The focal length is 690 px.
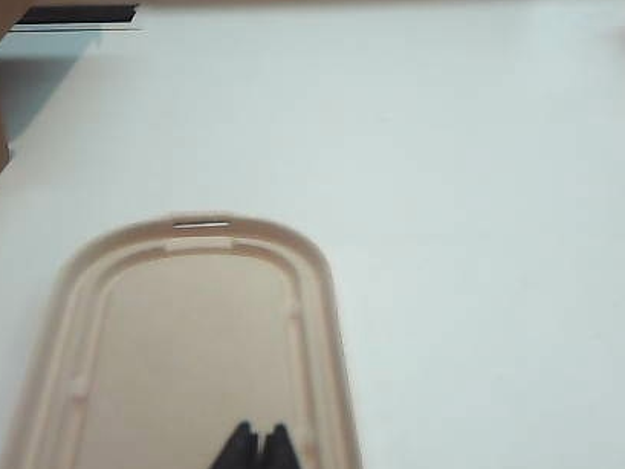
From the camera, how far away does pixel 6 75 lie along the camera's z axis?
53.6cm

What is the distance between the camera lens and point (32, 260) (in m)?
0.355

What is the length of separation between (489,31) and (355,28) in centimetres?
11.9

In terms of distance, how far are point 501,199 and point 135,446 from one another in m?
0.235

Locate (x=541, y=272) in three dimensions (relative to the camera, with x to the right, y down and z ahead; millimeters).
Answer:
(112, 19, 340)

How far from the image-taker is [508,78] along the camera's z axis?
0.520m

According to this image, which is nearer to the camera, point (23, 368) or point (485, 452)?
point (485, 452)

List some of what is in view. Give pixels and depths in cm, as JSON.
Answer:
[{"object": "lid", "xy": [190, 376], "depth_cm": 29.0}]

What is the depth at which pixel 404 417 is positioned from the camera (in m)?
0.273

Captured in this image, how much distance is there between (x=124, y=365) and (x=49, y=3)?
1.646 ft

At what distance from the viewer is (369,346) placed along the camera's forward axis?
0.994 ft

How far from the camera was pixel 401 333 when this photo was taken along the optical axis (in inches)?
12.15

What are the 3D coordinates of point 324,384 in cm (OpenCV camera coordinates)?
(0.5, 5.9, 28.0)

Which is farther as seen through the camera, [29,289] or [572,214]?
[572,214]

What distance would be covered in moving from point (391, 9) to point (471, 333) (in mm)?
425

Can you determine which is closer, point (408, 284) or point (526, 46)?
point (408, 284)

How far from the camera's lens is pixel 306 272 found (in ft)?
1.098

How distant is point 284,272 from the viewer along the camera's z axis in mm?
339
